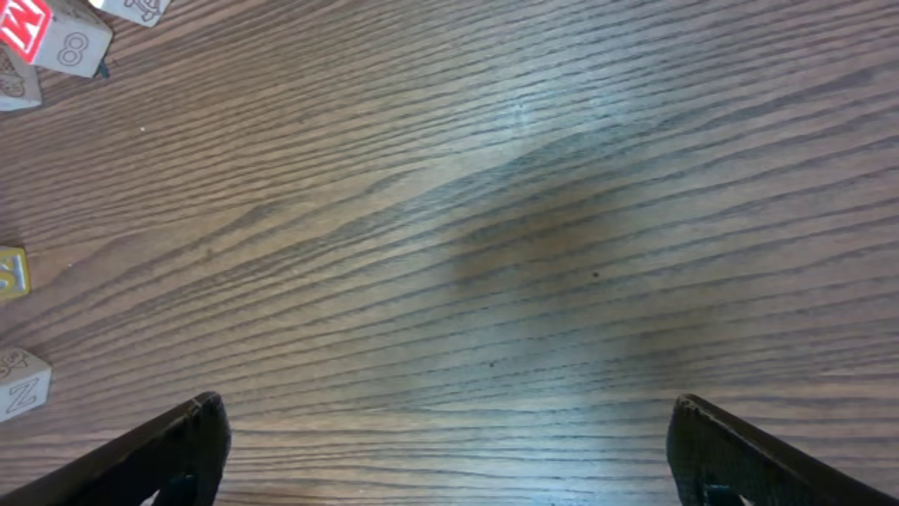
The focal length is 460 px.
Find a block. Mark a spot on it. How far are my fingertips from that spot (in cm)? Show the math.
Where the fingertips would meet: pixel (444, 418), depth ≈ 9.5 cm
Block: pixel (25, 371), depth ≈ 28.3 cm
Ahead = object depth - fingertip depth = 28.3 - 9.5 = 18.8 cm
Right of the fingertips ≈ -26.2 cm
Down from the fingertips ≈ 4.0 cm
Straight-line distance = √(ahead² + right² + down²) = √(18.8² + (-26.2)² + 4.0²) = 32.5 cm
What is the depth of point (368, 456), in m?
0.25
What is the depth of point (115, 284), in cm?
27.0
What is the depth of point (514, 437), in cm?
22.7
